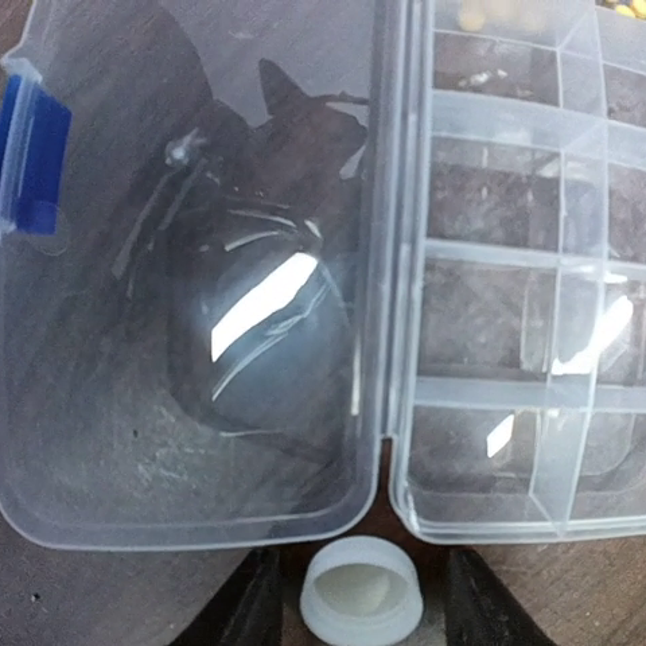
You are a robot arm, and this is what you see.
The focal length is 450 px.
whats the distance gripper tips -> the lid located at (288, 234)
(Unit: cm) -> roughly 7.5 cm
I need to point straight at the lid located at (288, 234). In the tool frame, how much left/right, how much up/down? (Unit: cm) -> left by 1.5 cm, up by 6.9 cm
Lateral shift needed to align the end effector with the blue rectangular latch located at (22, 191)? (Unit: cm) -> left by 5.4 cm
